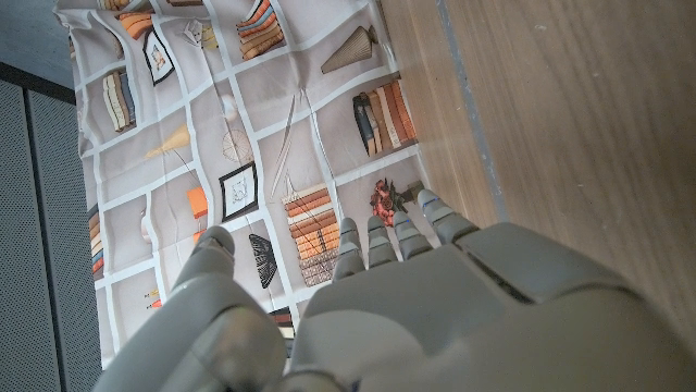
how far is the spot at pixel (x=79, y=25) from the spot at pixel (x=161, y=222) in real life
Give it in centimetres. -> 62.6 cm.
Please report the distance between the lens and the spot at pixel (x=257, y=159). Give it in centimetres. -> 56.6 cm.
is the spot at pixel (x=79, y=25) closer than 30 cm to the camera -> No.
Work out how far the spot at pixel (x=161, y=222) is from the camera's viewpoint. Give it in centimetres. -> 58.5 cm.
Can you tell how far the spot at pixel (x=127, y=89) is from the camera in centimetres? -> 65.9 cm.
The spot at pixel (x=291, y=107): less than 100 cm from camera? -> Yes.
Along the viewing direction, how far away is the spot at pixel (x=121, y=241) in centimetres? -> 60.5 cm.
